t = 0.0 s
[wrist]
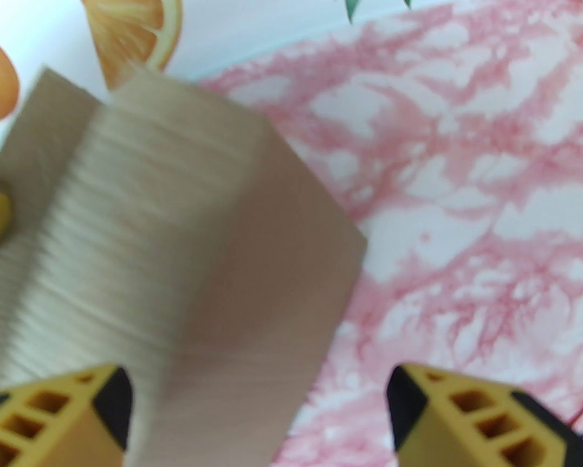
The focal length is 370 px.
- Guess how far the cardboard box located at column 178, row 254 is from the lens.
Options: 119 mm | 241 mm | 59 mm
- 119 mm
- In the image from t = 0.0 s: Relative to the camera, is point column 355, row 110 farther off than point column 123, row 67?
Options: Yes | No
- No
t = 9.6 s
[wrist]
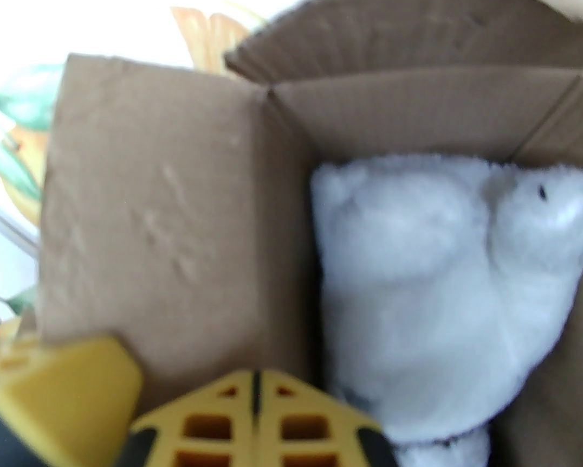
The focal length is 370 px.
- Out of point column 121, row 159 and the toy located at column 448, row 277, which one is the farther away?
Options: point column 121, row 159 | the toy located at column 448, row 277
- the toy located at column 448, row 277
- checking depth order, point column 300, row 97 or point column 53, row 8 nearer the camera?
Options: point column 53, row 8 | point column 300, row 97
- point column 300, row 97
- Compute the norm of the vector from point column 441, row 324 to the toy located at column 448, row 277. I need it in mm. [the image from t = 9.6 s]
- 16 mm.
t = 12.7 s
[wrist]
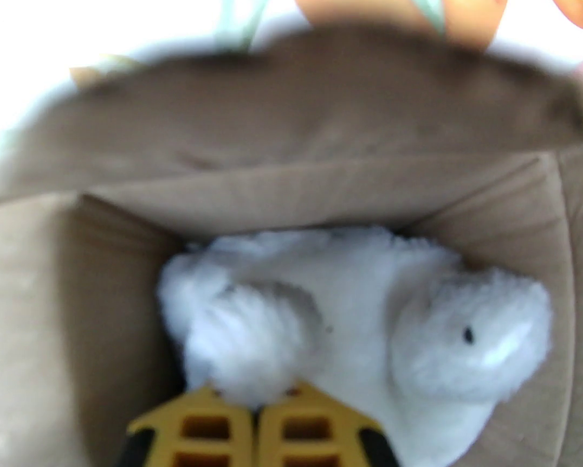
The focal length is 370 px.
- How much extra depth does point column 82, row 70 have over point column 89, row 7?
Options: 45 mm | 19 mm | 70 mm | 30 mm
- 45 mm
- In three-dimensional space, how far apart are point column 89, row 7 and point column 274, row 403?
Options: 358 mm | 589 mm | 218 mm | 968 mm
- 358 mm
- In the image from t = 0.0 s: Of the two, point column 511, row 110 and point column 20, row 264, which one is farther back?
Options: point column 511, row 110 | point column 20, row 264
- point column 511, row 110
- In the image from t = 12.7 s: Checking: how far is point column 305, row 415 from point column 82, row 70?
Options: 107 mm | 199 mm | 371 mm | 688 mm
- 371 mm
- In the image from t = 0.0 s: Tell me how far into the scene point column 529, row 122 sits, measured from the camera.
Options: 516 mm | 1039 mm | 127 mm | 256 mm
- 256 mm
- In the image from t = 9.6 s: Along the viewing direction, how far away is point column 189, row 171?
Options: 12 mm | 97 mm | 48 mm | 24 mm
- 97 mm
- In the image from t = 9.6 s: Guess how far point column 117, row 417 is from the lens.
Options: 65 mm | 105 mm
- 65 mm
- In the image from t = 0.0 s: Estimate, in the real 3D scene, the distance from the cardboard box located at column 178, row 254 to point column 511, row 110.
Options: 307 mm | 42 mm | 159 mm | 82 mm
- 307 mm
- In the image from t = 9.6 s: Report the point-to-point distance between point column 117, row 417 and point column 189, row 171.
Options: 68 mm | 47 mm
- 68 mm
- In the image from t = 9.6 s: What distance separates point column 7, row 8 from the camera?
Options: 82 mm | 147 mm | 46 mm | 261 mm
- 261 mm
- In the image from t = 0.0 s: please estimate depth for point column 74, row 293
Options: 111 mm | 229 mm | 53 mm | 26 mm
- 111 mm
